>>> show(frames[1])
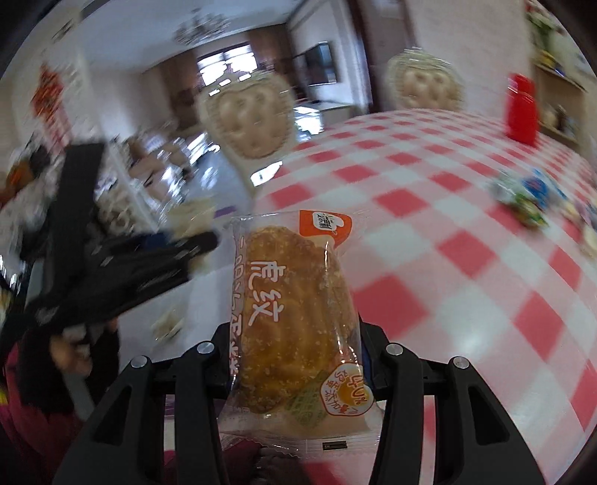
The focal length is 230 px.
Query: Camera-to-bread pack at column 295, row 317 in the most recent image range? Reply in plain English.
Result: The bread pack at column 295, row 317 in the most recent image sits about 88 mm away.
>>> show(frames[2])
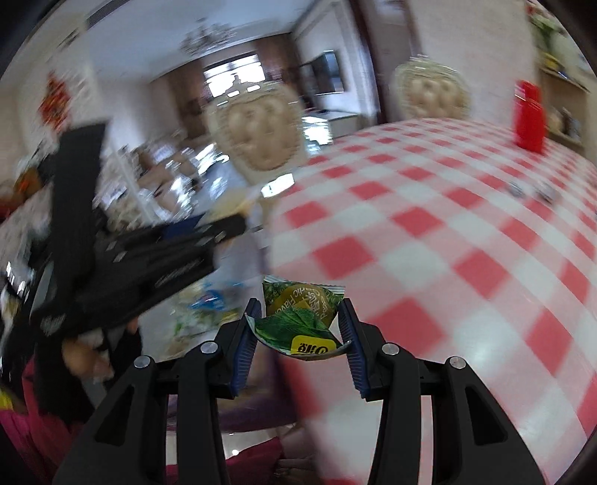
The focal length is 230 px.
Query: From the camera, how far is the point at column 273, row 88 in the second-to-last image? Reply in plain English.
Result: 989 mm.
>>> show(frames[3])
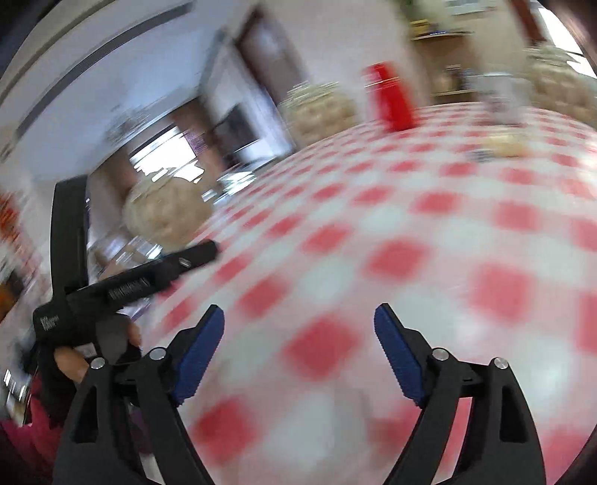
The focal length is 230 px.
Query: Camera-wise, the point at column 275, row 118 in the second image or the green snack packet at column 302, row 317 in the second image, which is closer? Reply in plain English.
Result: Closer: the green snack packet at column 302, row 317 in the second image
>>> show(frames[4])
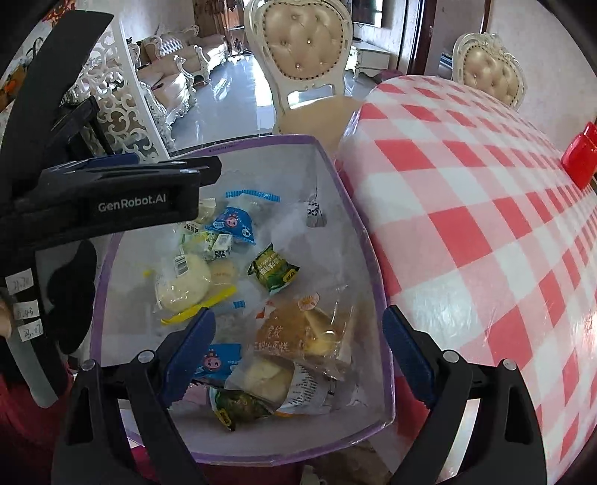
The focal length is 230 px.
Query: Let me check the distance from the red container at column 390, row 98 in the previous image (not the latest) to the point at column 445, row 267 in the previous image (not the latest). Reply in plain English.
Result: About 622 mm apart.
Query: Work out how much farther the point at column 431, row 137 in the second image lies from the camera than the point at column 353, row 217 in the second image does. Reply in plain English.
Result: Approximately 231 mm.
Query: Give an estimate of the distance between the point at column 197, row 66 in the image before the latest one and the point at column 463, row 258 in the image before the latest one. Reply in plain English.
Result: About 4362 mm, straight-line.
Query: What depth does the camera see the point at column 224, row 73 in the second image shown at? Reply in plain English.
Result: 3748 mm.
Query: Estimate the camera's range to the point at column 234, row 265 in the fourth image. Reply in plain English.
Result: Its depth is about 282 mm.
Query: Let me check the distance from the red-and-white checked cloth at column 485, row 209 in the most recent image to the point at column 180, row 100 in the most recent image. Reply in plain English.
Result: They're about 2294 mm apart.
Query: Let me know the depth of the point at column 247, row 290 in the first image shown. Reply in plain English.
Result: 93 mm or so.
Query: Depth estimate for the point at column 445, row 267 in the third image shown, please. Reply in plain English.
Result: Maybe 183 mm.
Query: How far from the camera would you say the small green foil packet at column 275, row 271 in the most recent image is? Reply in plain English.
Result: Its depth is about 275 mm.
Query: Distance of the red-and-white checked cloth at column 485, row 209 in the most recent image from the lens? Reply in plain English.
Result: I'd estimate 187 mm.
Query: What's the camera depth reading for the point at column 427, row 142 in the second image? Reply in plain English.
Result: Looks like 509 mm.
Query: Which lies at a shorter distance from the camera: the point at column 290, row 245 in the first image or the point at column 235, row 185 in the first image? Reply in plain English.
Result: That's the point at column 290, row 245 in the first image.
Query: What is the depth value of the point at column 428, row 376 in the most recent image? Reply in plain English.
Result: Depth: 63 mm.
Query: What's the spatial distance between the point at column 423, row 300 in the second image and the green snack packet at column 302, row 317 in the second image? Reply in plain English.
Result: About 139 mm.
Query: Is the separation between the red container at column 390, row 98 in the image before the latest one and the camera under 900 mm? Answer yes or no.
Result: yes
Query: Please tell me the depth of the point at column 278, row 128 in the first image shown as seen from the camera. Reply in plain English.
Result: Roughly 1068 mm.
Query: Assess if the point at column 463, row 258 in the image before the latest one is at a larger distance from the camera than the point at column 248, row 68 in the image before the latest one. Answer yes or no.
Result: no
